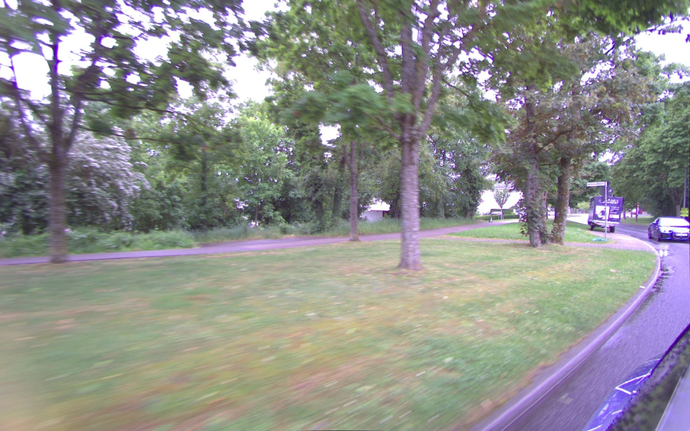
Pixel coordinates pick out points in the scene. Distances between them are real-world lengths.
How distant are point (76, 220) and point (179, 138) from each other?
954 centimetres

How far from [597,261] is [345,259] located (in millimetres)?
7076

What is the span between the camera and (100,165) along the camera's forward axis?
15330mm

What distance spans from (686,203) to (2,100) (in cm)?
5963

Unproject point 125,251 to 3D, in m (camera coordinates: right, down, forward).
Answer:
(-7.71, 1.39, 12.77)

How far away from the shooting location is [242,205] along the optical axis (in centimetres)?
3894

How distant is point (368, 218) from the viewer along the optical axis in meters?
23.5

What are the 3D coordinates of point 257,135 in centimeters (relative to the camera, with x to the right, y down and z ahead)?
(-720, -634, 3103)

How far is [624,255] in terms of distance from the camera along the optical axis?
1155 centimetres

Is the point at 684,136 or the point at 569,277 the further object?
the point at 684,136

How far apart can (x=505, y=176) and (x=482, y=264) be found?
9720 mm

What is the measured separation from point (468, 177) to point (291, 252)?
37505 mm

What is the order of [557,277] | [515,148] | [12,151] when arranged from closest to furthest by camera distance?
1. [557,277]
2. [515,148]
3. [12,151]

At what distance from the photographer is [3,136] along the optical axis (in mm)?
14306

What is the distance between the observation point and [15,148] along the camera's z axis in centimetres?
1474

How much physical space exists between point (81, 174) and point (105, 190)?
62.6 inches

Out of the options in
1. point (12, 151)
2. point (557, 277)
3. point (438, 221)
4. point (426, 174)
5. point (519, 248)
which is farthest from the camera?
point (438, 221)

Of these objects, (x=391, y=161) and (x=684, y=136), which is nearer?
(x=391, y=161)

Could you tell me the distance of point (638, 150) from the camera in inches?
1725

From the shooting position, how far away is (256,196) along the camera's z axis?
3223cm

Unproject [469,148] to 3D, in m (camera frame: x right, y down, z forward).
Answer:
(12.17, -5.69, 33.70)

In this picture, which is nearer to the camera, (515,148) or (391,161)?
(515,148)

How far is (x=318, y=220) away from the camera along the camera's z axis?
22731 millimetres
